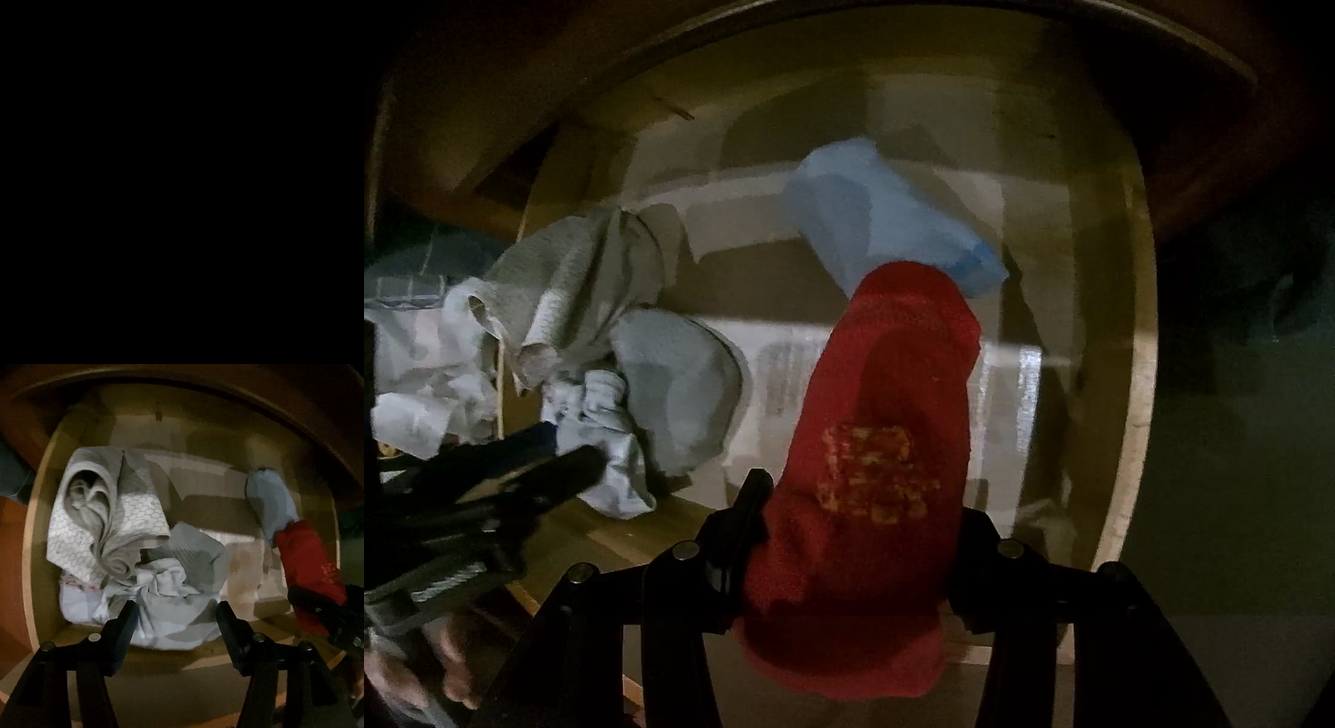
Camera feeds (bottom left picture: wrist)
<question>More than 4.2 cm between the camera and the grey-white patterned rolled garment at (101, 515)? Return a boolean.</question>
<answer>true</answer>
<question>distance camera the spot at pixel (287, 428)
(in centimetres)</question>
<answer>17.5</answer>
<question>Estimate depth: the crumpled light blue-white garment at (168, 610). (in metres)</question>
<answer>0.114</answer>
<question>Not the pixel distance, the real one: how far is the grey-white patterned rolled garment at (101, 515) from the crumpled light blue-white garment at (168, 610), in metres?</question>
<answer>0.077</answer>
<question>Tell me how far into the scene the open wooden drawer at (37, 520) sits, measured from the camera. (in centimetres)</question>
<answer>9.8</answer>
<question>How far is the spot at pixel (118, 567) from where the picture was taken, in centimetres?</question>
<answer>10.0</answer>
